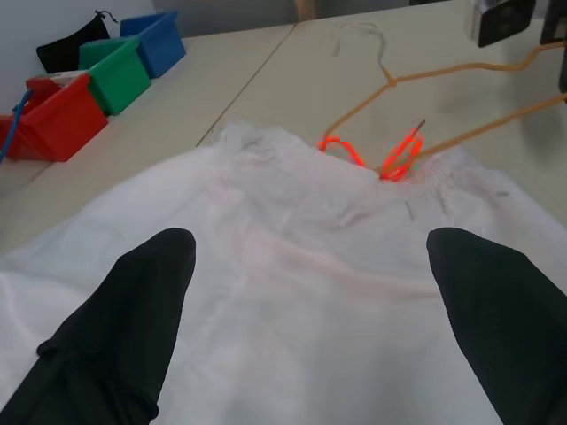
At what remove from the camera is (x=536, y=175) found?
25.8 centimetres

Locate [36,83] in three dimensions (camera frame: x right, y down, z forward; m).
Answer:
(-0.401, -0.213, 0.563)

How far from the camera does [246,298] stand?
223 millimetres

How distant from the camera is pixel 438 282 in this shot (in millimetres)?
94

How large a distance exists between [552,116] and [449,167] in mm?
118

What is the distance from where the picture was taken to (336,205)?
0.872ft

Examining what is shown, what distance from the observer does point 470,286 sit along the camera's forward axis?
7.9 cm

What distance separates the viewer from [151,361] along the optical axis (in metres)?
0.070

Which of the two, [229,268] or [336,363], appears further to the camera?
[229,268]

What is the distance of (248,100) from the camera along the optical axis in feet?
1.602

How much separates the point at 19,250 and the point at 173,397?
0.263 metres

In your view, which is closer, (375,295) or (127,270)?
(127,270)

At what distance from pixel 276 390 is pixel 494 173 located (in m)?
0.220

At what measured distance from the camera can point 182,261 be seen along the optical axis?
91mm

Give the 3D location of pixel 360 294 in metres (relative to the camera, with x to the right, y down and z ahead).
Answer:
(0.046, 0.048, 0.209)

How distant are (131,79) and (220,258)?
0.487 meters

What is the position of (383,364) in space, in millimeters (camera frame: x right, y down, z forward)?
(51, 77, 178)

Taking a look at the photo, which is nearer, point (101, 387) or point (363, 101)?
point (101, 387)

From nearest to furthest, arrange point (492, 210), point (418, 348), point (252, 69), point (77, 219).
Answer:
point (418, 348) → point (492, 210) → point (77, 219) → point (252, 69)

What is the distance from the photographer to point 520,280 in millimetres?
68

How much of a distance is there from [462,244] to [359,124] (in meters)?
0.299

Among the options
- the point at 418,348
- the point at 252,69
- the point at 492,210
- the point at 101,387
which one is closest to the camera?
the point at 101,387

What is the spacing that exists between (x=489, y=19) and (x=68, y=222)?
39.8cm
